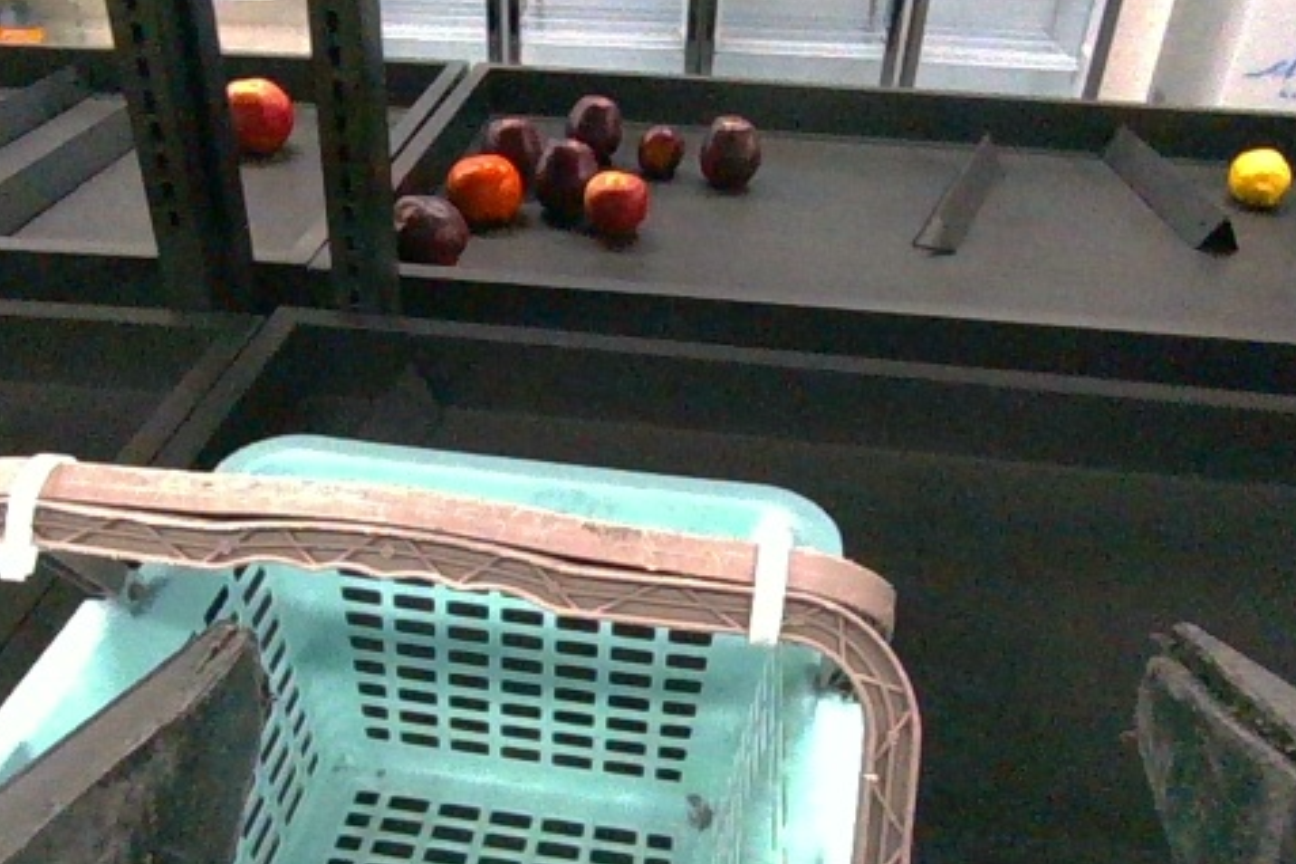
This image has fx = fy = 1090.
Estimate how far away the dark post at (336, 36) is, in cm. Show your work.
Real span ≈ 4.7 cm
Edge pixels: (314, 38), (379, 33)
Span in the image = √((379 − 314)² + (38 − 33)²) = 65 px
Depth = focal length × real span / span in the image = 1090 × 4.7 / 65 = 78.8 cm
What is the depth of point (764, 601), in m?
0.267
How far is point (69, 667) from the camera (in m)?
0.411
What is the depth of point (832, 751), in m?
0.344
